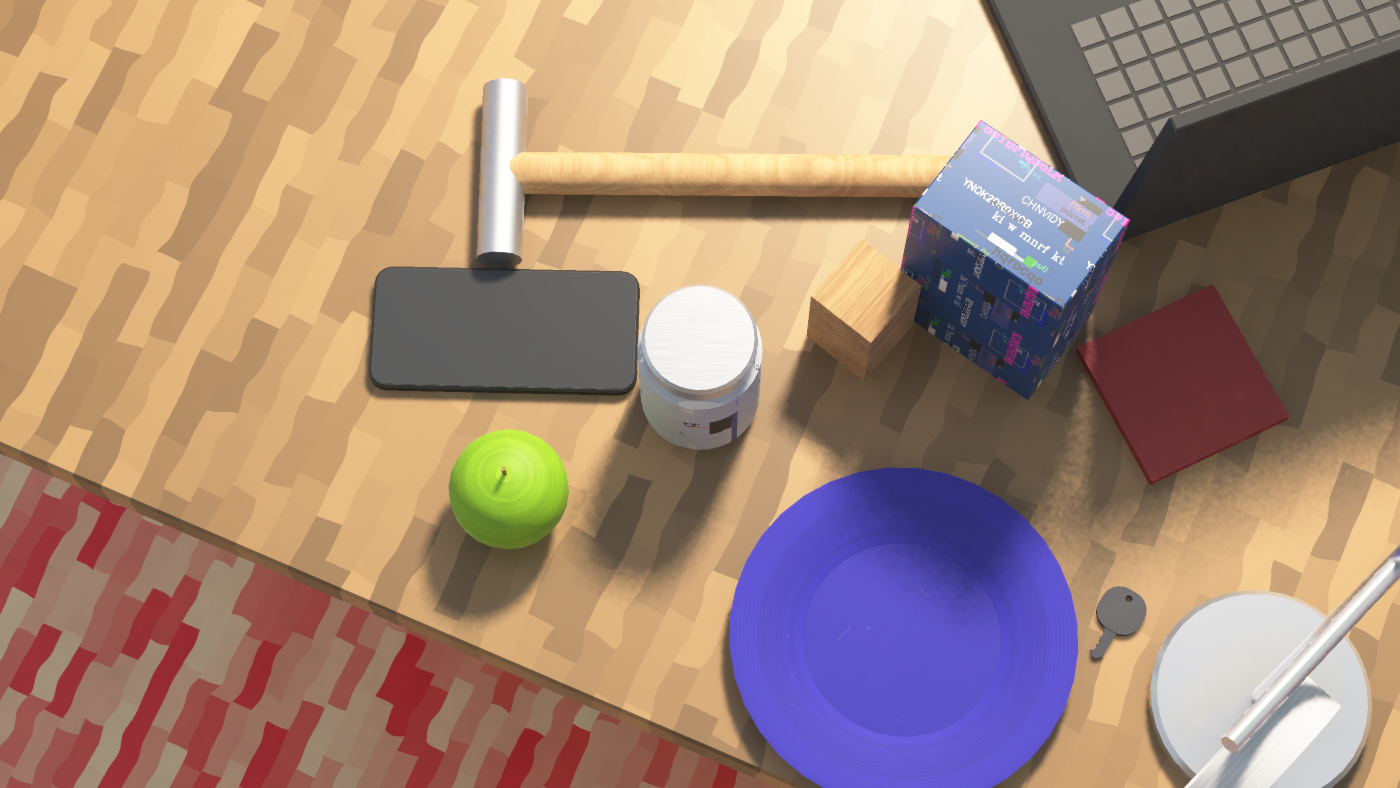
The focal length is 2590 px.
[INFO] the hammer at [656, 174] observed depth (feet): 5
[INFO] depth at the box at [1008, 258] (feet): 4
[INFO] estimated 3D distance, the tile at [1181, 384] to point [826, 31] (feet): 1
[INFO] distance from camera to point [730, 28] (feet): 5
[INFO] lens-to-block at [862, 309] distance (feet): 5
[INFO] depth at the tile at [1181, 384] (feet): 5
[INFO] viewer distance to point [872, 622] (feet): 5
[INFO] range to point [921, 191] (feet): 5
